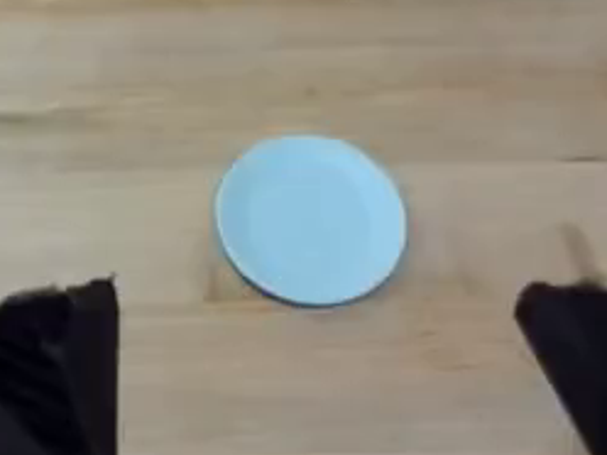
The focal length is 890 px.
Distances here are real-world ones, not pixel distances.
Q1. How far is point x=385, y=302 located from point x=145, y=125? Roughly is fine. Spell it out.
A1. one hundred eighty-six millimetres

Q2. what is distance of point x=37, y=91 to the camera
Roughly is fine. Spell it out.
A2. five hundred sixty-nine millimetres

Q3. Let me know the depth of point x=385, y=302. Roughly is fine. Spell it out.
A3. five hundred forty-five millimetres

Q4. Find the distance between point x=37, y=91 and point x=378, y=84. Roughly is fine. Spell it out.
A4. two hundred twenty-six millimetres

